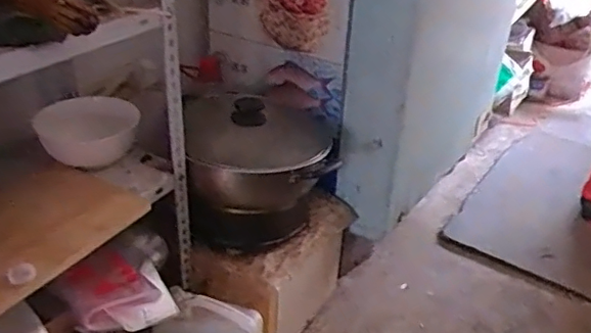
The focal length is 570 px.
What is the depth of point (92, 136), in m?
1.025
